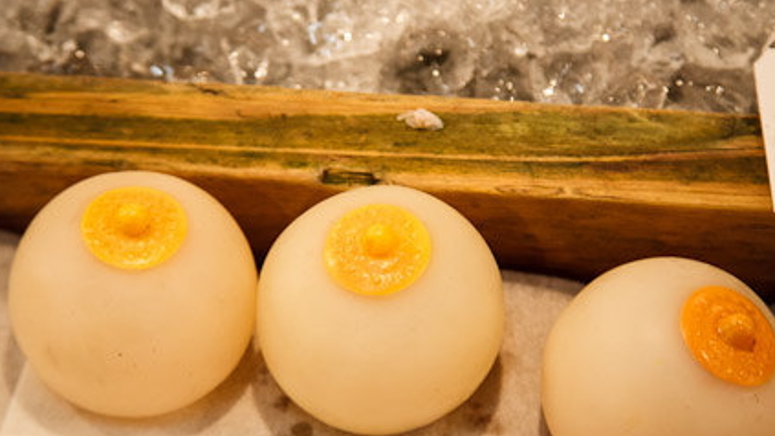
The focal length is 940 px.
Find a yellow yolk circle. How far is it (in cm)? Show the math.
Position in the image: (134, 228)
Edge pixels: (83, 228), (185, 226)
Size in the image = √((185 − 83)² + (228 − 226)²) = 102 px
Actual size ≈ 2.8 cm
Depth = focal length × actual size / size in the image = 940 × 2.8 / 102 = 25.8 cm
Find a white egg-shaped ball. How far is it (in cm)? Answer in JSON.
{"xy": [658, 394], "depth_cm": 23.9}
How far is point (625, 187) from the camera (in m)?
0.279
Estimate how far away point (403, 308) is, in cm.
24.5
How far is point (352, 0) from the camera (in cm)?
34.0
